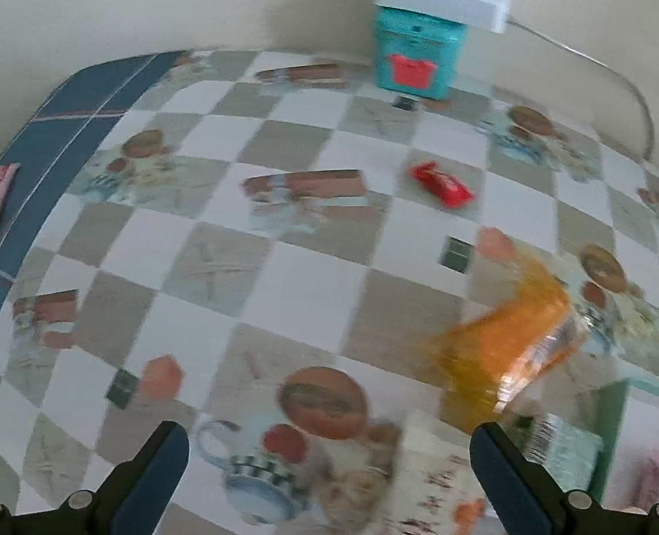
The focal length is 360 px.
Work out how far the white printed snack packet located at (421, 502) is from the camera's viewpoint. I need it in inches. 5.6 inches
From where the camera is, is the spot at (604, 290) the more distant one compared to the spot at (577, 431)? Yes
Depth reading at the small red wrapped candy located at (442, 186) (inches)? 9.5 inches
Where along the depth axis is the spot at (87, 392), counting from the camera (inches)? 7.7 inches
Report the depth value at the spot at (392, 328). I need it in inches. 8.3 inches
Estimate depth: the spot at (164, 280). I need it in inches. 9.2 inches
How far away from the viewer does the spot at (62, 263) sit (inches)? 9.8 inches
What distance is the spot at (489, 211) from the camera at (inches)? 9.9 inches
